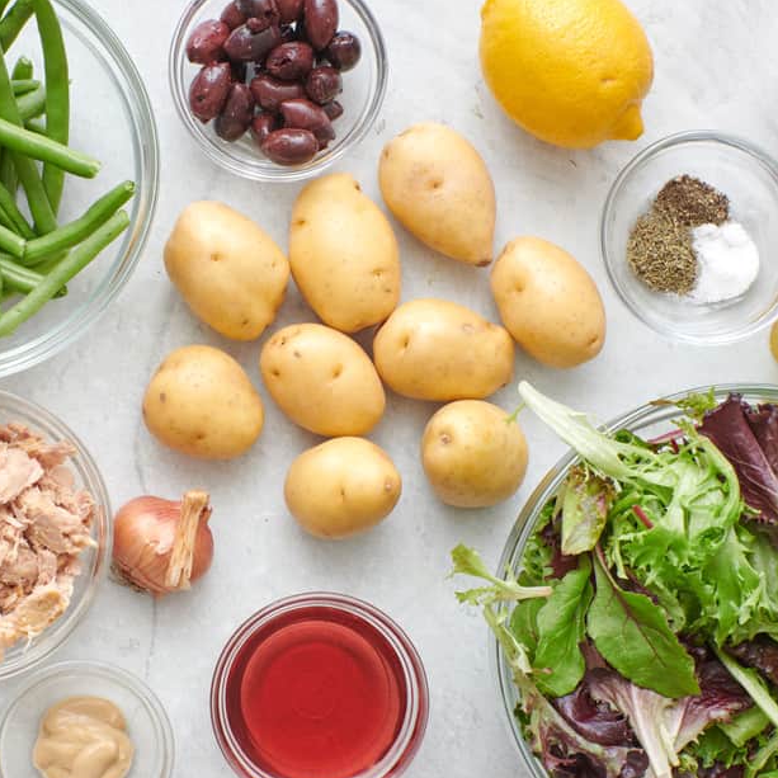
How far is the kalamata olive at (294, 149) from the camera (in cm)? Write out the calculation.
Edge pixels: (261, 147), (321, 147)
Actual size ≈ 3.0 cm
Size in the image = 321 - 261 = 60 px
Focal length ≈ 1890 px
Depth = focal length · actual size / size in the image = 1890 · 3.0 / 60 = 94.5 cm
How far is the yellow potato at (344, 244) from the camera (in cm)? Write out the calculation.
Edge pixels: (346, 173), (347, 334)
Actual size ≈ 8.2 cm
Size in the image = √((347 - 346)² + (334 - 173)²) = 161 px
Depth = focal length · actual size / size in the image = 1890 · 8.2 / 161 = 96.3 cm
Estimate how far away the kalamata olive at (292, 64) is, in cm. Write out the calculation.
Edge pixels: (265, 62), (315, 62)
Actual size ≈ 2.5 cm
Size in the image = 315 - 265 = 50 px
Depth = focal length · actual size / size in the image = 1890 · 2.5 / 50 = 94.5 cm
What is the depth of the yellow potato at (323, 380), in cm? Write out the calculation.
Edge pixels: (262, 380), (381, 381)
Actual size ≈ 6.0 cm
Size in the image = √((381 - 262)² + (381 - 380)²) = 119 px
Depth = focal length · actual size / size in the image = 1890 · 6.0 / 119 = 95.3 cm
